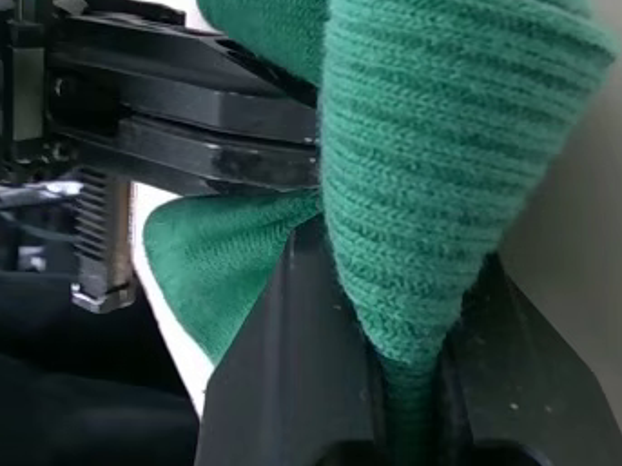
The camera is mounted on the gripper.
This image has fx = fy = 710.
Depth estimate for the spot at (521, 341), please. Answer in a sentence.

The camera's distance to the spot at (521, 341) comes out to 64 millimeters.

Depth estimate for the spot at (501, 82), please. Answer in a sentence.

The camera's distance to the spot at (501, 82) comes out to 58 millimeters.

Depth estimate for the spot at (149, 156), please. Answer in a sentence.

The camera's distance to the spot at (149, 156) comes out to 133 millimeters.

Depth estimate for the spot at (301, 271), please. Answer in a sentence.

The camera's distance to the spot at (301, 271) comes out to 70 millimeters.

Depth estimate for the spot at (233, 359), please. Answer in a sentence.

The camera's distance to the spot at (233, 359) comes out to 65 millimeters.

